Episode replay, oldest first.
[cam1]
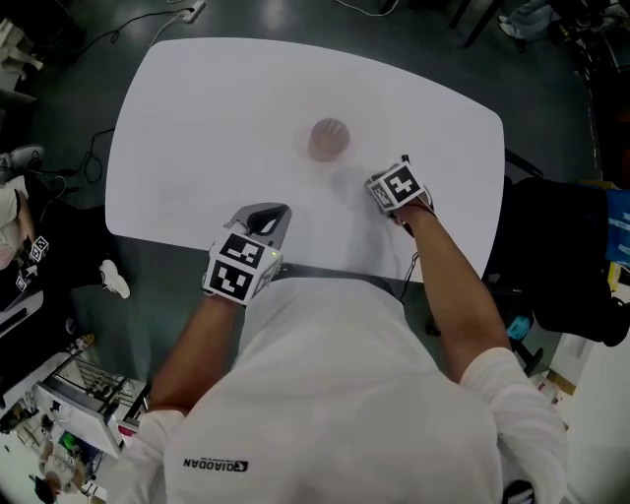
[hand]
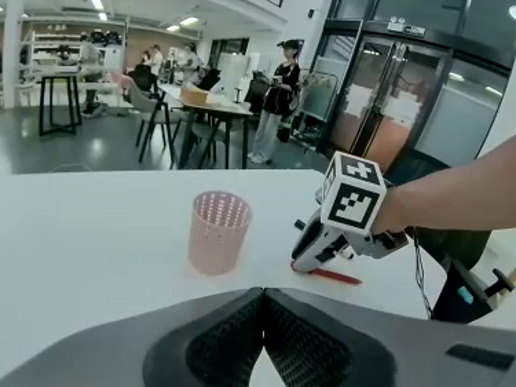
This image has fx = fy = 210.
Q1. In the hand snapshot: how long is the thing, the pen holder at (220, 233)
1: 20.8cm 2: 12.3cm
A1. 2

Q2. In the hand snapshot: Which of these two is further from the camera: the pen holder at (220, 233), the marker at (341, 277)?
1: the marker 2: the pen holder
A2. 1

